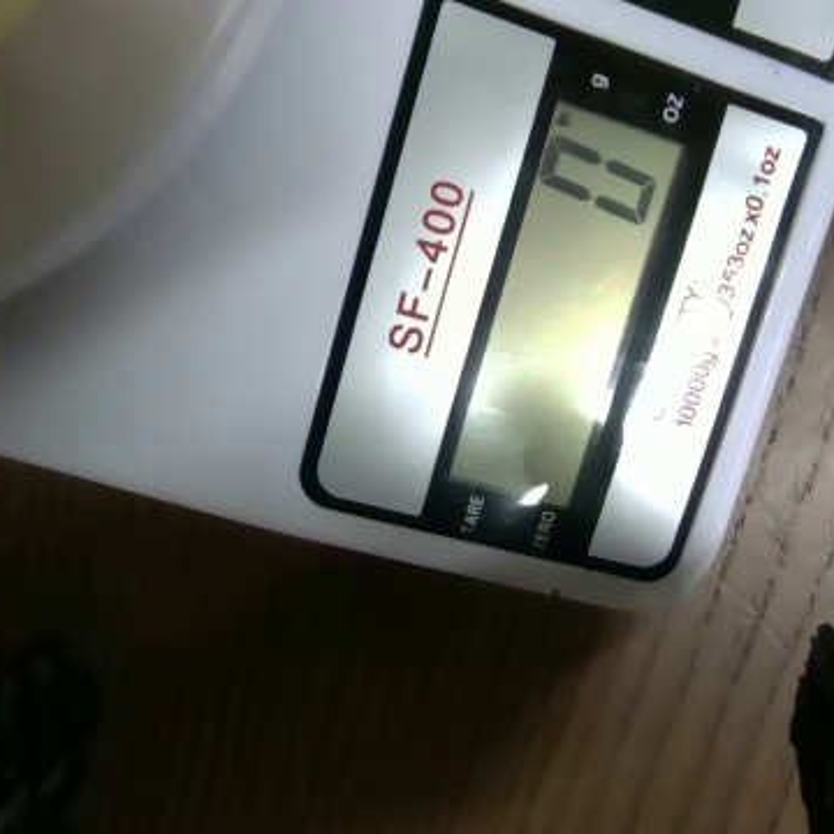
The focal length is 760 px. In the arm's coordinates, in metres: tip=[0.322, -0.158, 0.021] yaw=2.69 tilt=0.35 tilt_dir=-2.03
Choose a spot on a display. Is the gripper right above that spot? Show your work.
Display: at (601, 327)
Where the gripper would land: (448, 599)
Offset right in the image ≈ 0.021 m
Offset up in the image ≈ 0.044 m
Image right, in the arm's axes = (cos(yaw), sin(yaw)) = (cos(2.69), sin(2.69)) = (-0.900, 0.436)
Image up, in the arm's axes = (-sin(yaw), cos(yaw)) = (-0.436, -0.900)
Move = offset right × image right + offset up × image up = 0.021 × (-0.900, 0.436) + 0.044 × (-0.436, -0.900) = (-0.038, -0.030) m
Target = tip + move = (0.322, -0.158) + (-0.038, -0.030) = (0.284, -0.188) m
Distance to move = √((-0.038)² + (-0.030)²) = 0.048 m
Lined up (within 0.02 m)? 0.048 ≥ 0.02, so no
